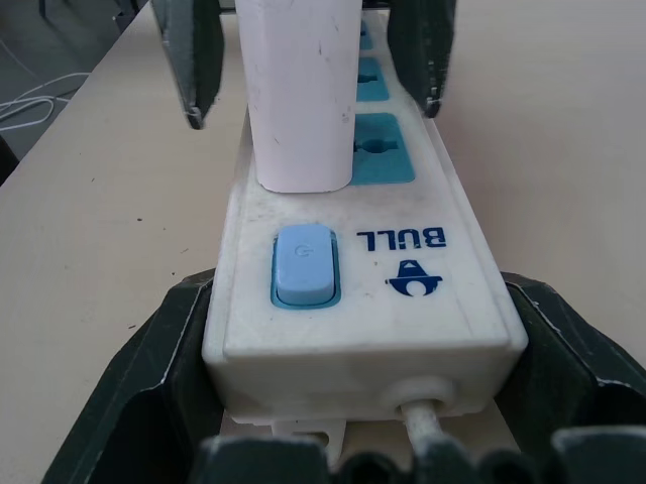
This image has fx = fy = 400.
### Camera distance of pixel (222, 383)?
6.9 cm

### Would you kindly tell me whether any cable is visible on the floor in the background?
Yes, a white one.

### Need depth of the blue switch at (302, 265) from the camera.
7.3 cm

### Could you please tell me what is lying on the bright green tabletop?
The tabletop is actually a pale beige, and a power strip is lying on it.

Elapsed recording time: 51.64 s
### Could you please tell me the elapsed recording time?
The elapsed recording time is 51.64 s.

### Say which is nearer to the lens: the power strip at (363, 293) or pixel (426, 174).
The power strip at (363, 293)

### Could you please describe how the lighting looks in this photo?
Soft and somewhat dim

